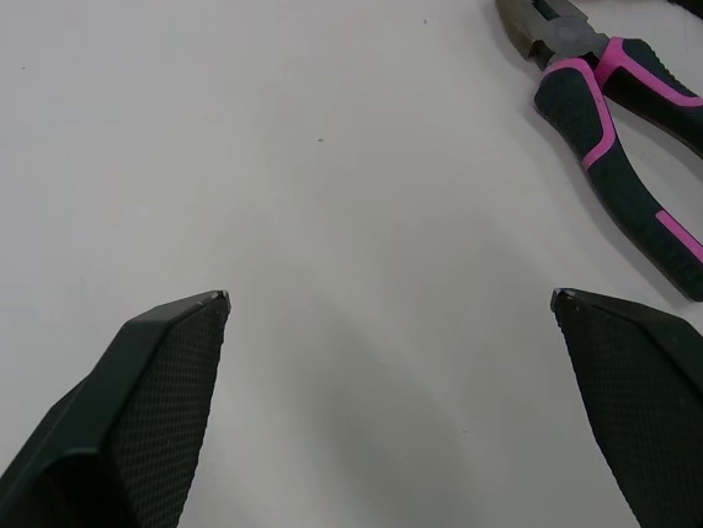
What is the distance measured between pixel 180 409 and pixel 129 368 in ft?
0.046

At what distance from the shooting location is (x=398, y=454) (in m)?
0.157

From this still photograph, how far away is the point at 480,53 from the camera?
0.768ft

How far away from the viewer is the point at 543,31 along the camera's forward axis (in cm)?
21.1

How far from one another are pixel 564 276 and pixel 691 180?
71 mm

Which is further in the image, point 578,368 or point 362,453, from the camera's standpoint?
point 362,453

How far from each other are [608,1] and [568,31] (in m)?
0.055

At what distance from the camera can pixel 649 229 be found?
169mm

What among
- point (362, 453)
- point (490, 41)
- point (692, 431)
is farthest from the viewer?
point (490, 41)

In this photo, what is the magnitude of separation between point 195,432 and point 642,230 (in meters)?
0.163

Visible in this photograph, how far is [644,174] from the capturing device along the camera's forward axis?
19.6 cm

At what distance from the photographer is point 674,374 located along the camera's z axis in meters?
0.065

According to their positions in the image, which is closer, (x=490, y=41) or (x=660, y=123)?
(x=660, y=123)

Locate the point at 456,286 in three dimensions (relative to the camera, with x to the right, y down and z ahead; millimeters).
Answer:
(39, 8, 181)

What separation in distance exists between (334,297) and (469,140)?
0.093 m

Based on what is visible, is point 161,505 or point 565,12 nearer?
point 161,505

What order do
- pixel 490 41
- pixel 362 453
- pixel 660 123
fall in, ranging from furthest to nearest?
pixel 490 41 → pixel 660 123 → pixel 362 453

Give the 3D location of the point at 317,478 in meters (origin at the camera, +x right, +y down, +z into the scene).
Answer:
(-0.011, 0.070, 0.157)

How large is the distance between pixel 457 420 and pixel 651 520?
3.52 inches

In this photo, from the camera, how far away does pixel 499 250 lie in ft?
0.617

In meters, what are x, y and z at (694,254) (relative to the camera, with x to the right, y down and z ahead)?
(0.116, -0.003, 0.161)

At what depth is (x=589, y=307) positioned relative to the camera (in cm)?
8.8

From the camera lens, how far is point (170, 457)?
0.071 m
